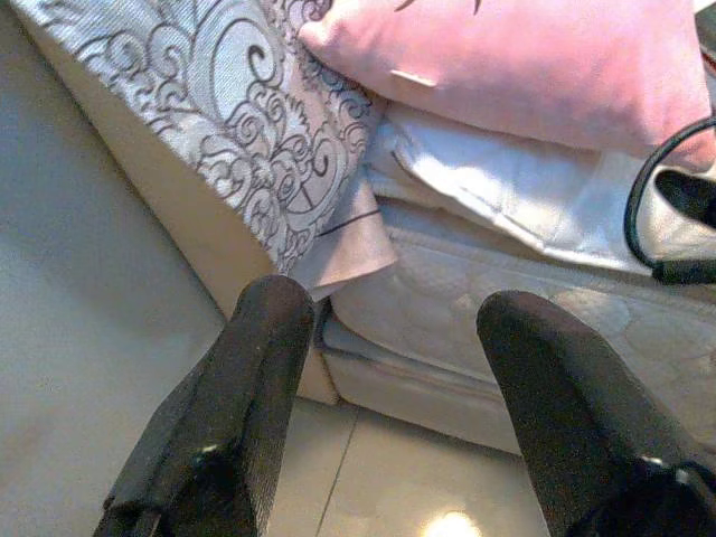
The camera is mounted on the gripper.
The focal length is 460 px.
Q1. Is the point at (116,336) nearer the camera than the point at (540,275), or is it the reverse?
A1. The point at (116,336) and the point at (540,275) differ in depth, and the closer of them is the point at (540,275).

Q2. Is the point at (348,62) nearer the camera than the point at (260,34), or is it the reverse?
A2. The point at (348,62) and the point at (260,34) differ in depth, and the closer of them is the point at (260,34).

Q3. Is the point at (649,81) nearer the camera than the point at (65,414), or is it the reverse?
A3. The point at (649,81) and the point at (65,414) differ in depth, and the closer of them is the point at (649,81).

